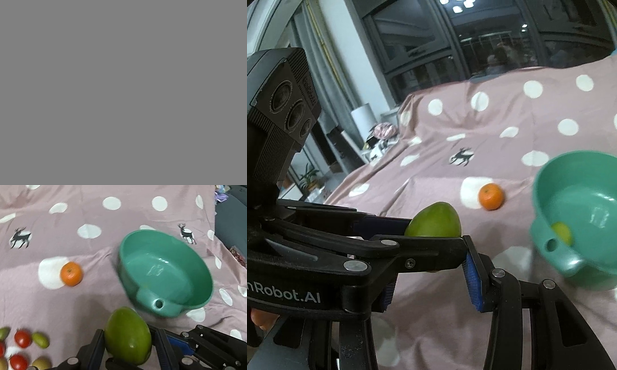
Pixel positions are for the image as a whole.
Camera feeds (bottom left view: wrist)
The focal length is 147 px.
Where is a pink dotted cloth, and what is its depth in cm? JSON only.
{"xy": [12, 289], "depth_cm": 20.9}
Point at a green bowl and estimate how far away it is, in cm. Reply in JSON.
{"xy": [204, 276], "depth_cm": 30.9}
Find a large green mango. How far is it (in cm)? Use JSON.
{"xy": [127, 335], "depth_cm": 10.3}
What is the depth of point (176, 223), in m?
0.549
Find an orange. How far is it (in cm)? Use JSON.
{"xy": [71, 273], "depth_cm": 24.3}
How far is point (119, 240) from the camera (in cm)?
38.7
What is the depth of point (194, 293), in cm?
32.6
